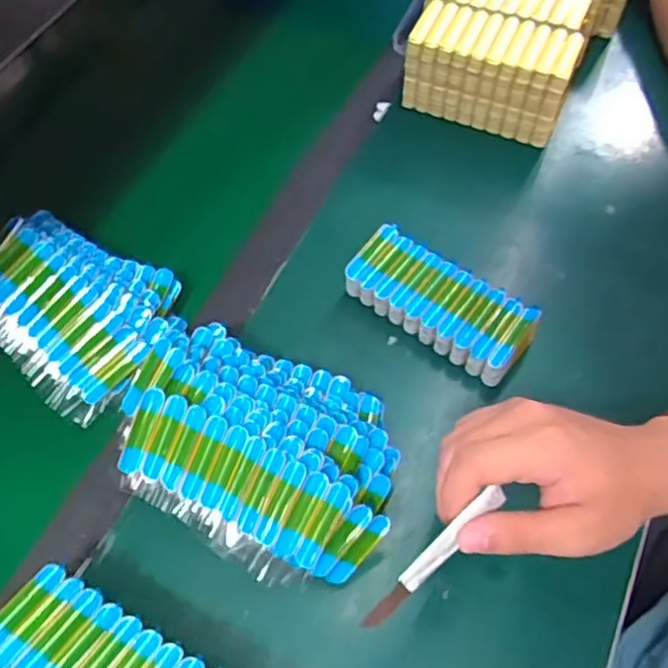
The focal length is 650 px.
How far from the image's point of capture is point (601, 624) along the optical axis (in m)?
0.44

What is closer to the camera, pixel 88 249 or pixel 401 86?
pixel 88 249

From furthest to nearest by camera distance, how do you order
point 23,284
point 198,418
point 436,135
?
point 436,135, point 23,284, point 198,418

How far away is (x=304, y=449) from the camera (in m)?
0.42

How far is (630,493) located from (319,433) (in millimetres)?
190

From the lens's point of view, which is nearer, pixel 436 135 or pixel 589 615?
pixel 589 615

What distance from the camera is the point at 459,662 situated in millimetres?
439

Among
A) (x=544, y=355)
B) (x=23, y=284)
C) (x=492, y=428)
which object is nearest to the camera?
(x=492, y=428)

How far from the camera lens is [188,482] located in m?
0.44

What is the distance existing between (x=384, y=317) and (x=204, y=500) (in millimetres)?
223

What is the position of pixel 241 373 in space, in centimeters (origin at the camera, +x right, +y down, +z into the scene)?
(-6.5, 2.8, 46.0)

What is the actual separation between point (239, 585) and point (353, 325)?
23.5cm

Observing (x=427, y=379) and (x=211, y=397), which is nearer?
(x=211, y=397)

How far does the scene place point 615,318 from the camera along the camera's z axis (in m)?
0.63

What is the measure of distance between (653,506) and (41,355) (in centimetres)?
43.7

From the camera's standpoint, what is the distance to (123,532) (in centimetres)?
47.1

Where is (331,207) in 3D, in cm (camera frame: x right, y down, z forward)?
(-0.2, -12.1, 61.8)

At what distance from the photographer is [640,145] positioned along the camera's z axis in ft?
2.16

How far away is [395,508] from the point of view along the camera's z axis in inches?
18.84

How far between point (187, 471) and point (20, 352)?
19.2 centimetres

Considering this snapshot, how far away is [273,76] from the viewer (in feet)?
3.58

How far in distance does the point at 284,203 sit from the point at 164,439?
11.05 inches

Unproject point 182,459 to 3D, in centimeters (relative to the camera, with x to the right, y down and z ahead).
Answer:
(-10.2, 8.4, 43.8)
